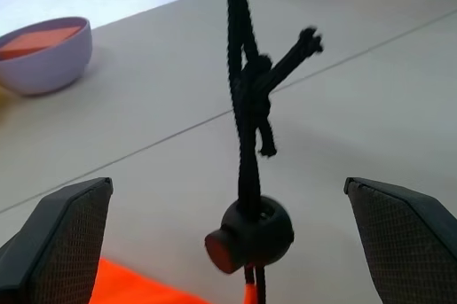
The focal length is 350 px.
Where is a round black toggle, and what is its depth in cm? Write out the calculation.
Position in the image: (244, 242)
Opposite edges: (205, 244), (291, 224)
Apparent size = sqrt((291 - 205)^2 + (244 - 224)^2) = 88 px
True size: about 2.7 cm
Distance = focal length * true size / apparent size = 350 * 2.7 / 88 = 10.7 cm
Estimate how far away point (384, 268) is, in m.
0.082
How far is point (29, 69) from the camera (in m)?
0.366
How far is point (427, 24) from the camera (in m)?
0.381
